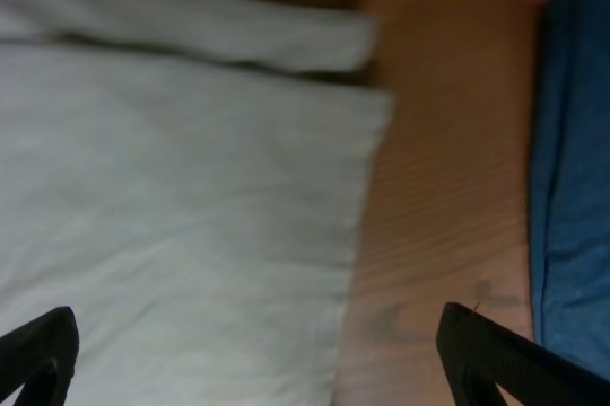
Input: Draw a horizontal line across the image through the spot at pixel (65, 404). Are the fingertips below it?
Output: no
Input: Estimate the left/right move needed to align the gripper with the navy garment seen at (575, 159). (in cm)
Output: 18 to the right
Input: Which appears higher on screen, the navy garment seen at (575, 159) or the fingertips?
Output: the navy garment seen at (575, 159)
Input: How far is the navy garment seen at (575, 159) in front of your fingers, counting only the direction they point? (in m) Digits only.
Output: 0.13
